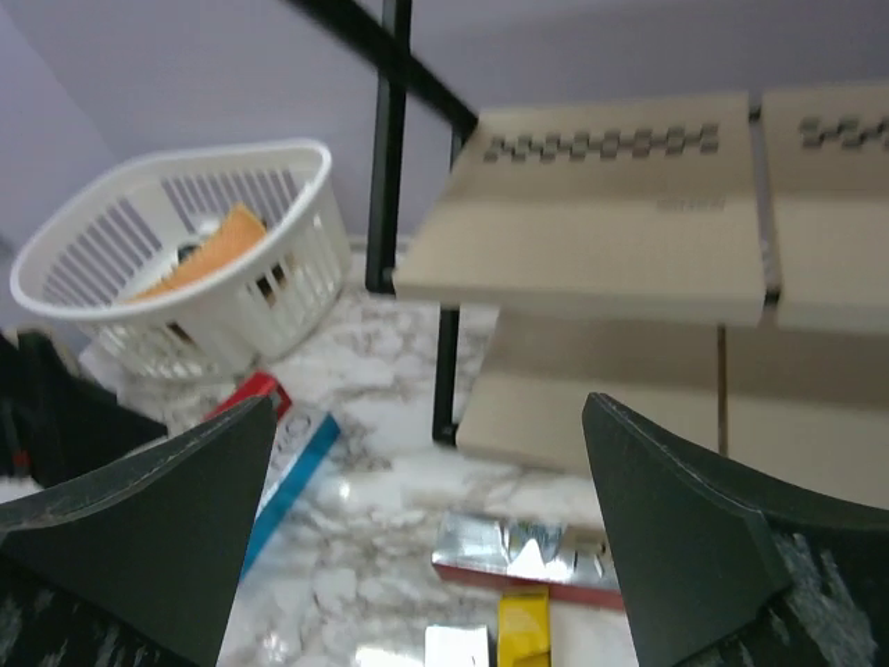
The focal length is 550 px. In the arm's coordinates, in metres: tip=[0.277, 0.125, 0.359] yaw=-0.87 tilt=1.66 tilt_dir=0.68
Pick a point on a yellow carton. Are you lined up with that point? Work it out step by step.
Yellow carton: pixel (522, 632)
Spot straight below the gripper: (496, 572)
Gap right in the picture ≈ -0.011 m, ignoring height (the point only appears right of the landing spot because of the viewpoint)
Gap up in the picture ≈ 0.035 m, ignoring height (the point only appears below the landing spot because of the viewpoint)
Picture right, in the arm's axes = (cos(yaw), sin(yaw)) = (cos(-0.87), sin(-0.87)) = (0.645, -0.764)
Picture up, in the arm's axes = (-sin(yaw), cos(yaw)) = (0.764, 0.645)
Move = gap right × picture right + gap up × picture up = -0.011 × (0.645, -0.764) + 0.035 × (0.764, 0.645) = (0.020, 0.031) m
New position = tip + move = (0.277, 0.125) + (0.020, 0.031) = (0.297, 0.156) m
Distance to move = √(0.020² + 0.031²) = 0.037 m
Lined up (within 0.02 m)? 0.037 ≥ 0.02, so no
